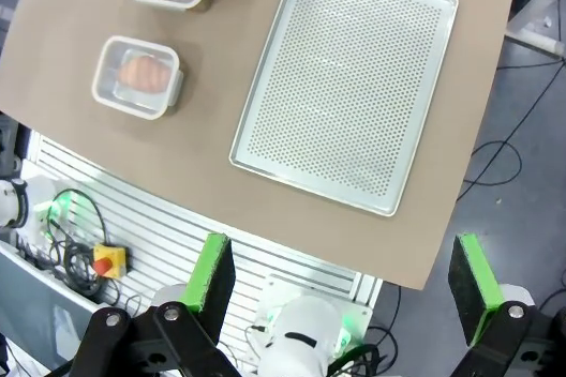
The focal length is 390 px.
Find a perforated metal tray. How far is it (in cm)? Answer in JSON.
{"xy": [345, 81], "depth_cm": 66.9}
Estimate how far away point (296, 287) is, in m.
0.795
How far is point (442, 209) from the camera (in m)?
0.645
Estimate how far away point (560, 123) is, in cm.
146.0
